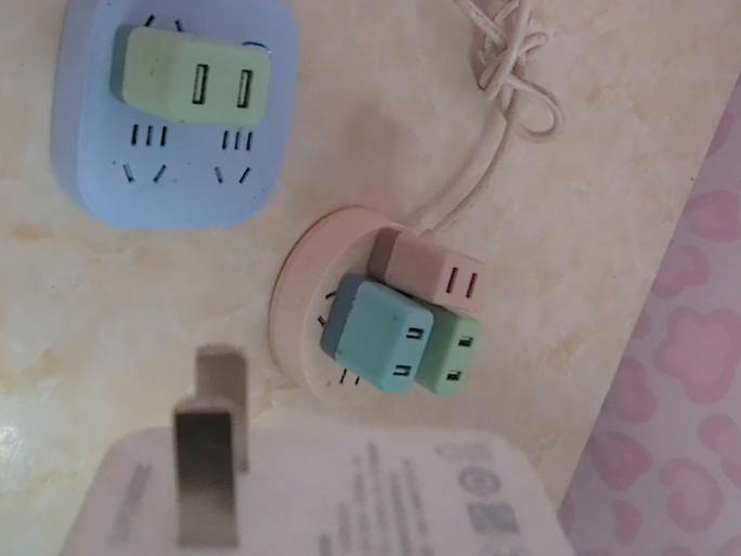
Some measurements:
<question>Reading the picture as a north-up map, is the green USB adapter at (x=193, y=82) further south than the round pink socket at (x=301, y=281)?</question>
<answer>no</answer>
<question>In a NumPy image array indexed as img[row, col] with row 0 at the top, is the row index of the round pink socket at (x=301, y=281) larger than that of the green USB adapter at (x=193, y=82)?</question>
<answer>yes</answer>
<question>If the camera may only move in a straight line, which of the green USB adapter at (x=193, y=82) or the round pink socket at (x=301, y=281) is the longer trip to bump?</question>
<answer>the round pink socket</answer>
